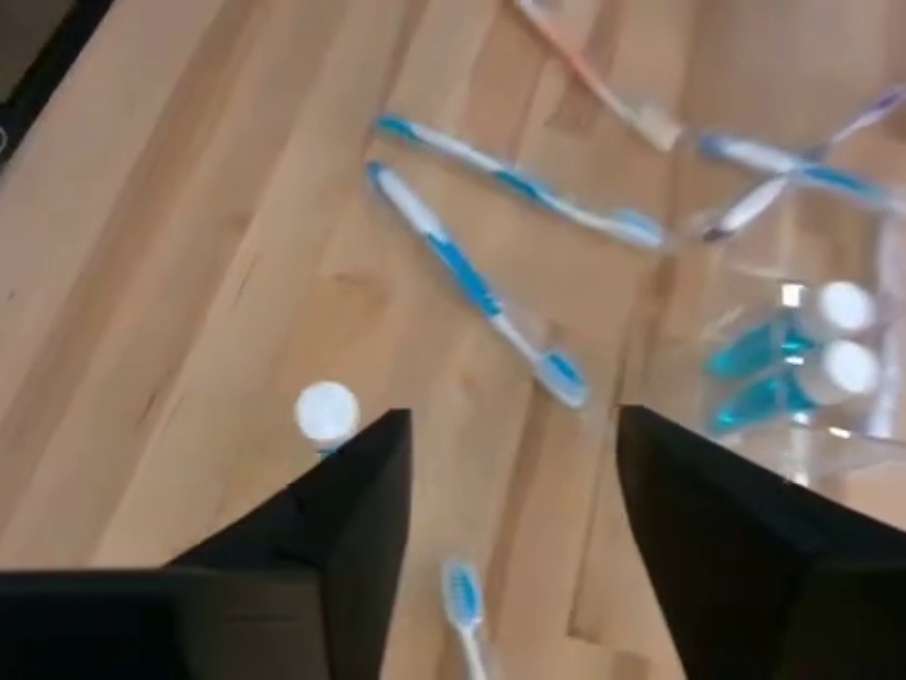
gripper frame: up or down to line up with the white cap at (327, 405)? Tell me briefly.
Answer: Move the gripper down.
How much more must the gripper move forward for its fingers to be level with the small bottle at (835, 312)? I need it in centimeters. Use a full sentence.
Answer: The forward distance from the fingertips along the approach axis to the small bottle at (835, 312) is 15.4 cm.
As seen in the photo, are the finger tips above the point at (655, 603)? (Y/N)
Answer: Y.
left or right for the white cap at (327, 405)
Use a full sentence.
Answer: In the photo, the white cap at (327, 405) is found to the left of the gripper.
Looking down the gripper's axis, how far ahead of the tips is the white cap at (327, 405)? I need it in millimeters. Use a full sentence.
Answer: Along where the gripper points, the separation between its tips and the white cap at (327, 405) is 109 mm.
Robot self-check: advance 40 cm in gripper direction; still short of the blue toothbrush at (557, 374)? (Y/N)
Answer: N.
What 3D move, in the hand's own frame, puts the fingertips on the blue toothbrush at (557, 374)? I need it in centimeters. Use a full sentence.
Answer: Shift 3.7 cm to the right, 8.1 cm down and 20.7 cm forward.
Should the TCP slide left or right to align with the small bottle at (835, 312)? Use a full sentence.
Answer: With respect to the fingers, the small bottle at (835, 312) is located on the right.
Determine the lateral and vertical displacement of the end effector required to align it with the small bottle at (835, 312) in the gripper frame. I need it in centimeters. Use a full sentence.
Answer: Move the gripper 14.7 cm to the right and 2.8 cm down.
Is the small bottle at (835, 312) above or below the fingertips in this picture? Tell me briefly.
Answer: The small bottle at (835, 312) appears above the fingertips in the picture.
